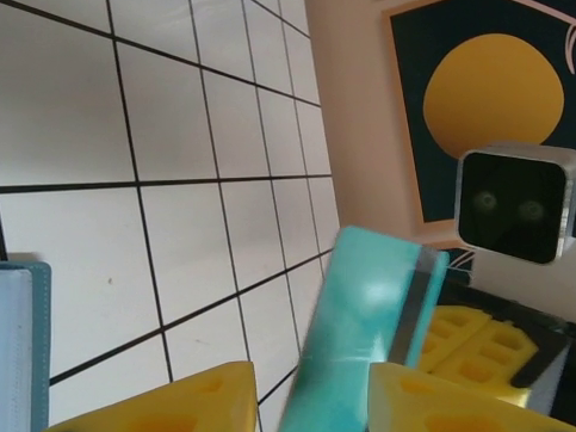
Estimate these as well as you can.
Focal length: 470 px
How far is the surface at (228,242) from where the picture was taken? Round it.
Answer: 0.41 metres
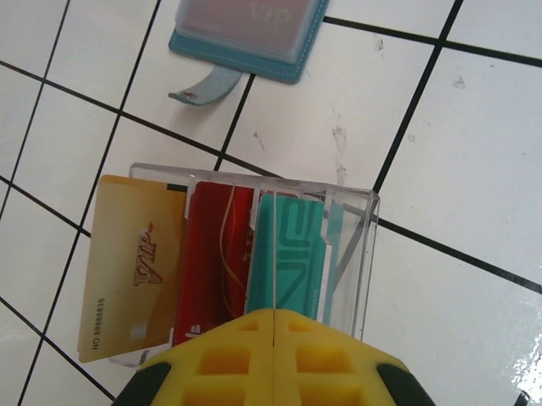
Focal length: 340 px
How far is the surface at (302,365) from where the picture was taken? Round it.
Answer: 0.07 metres
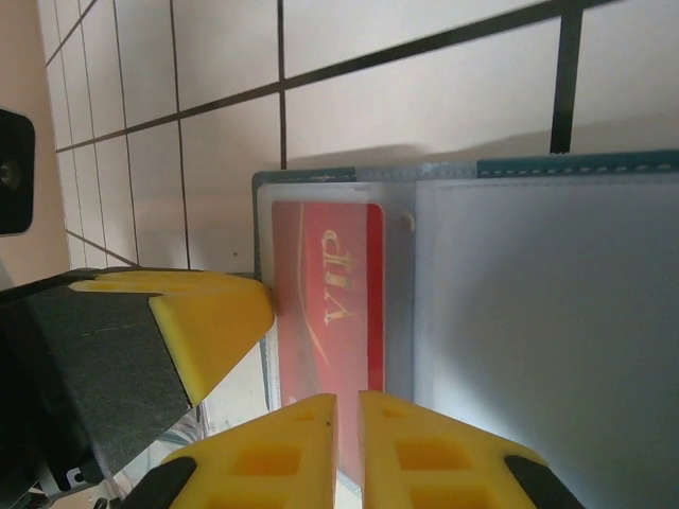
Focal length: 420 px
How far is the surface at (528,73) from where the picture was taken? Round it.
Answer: 0.09 metres
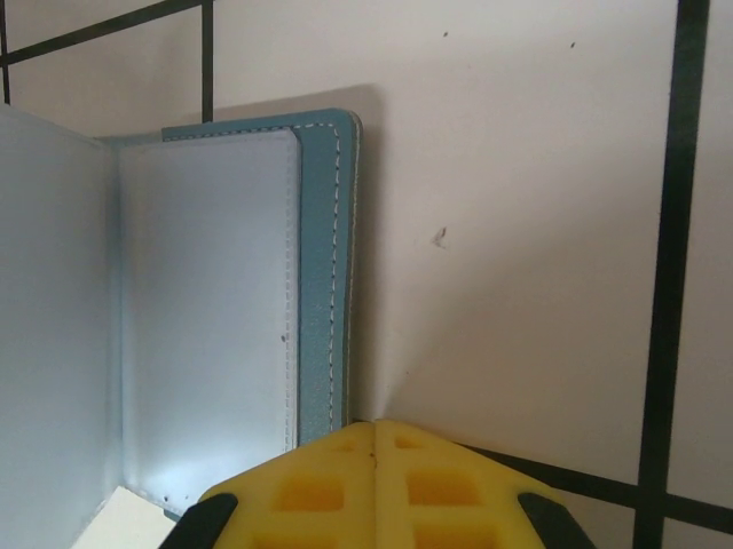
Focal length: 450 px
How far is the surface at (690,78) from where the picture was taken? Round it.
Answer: 0.07 metres
